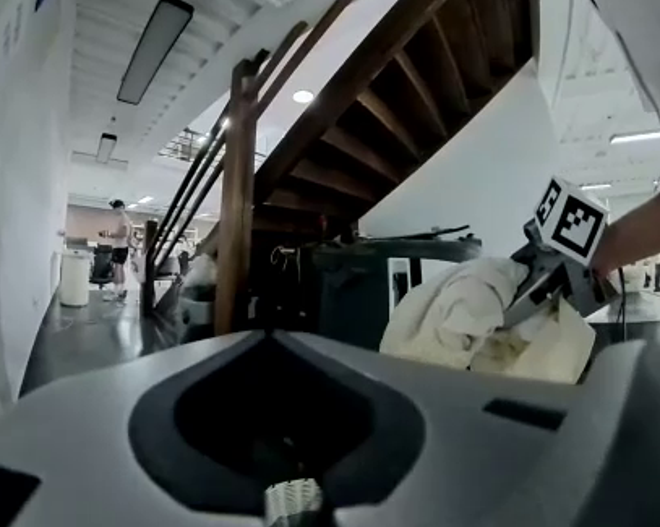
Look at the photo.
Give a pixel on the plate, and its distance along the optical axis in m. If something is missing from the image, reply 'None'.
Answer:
None
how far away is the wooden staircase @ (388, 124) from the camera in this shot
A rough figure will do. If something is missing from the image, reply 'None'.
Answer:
1.4 meters
